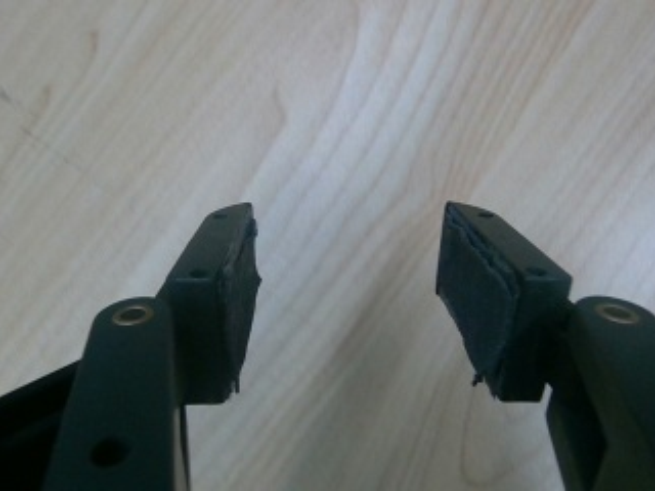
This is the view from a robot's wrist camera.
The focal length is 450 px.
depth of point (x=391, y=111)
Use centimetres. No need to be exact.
16 cm

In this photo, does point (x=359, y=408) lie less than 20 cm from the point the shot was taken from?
Yes

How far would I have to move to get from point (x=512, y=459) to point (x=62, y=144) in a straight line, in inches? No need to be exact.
8 in

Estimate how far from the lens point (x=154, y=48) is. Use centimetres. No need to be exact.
19 cm

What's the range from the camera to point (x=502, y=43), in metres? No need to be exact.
0.16 m

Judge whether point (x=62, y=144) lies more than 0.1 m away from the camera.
Yes

